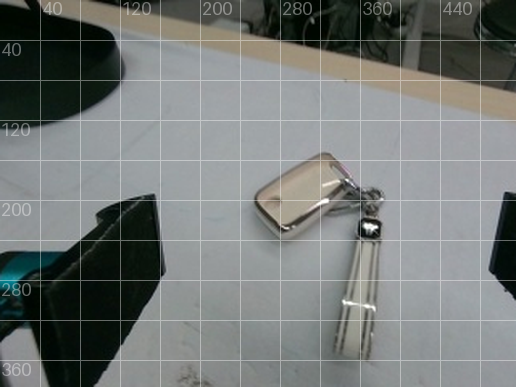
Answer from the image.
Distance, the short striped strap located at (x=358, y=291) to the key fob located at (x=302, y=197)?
69mm
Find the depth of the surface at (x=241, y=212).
243mm
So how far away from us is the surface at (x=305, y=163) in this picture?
241mm
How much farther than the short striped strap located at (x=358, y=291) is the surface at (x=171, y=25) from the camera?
315mm
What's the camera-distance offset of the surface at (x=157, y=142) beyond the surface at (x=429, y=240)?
92mm
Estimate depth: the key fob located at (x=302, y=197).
226mm
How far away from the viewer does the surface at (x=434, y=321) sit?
179mm
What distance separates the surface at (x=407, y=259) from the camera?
205mm
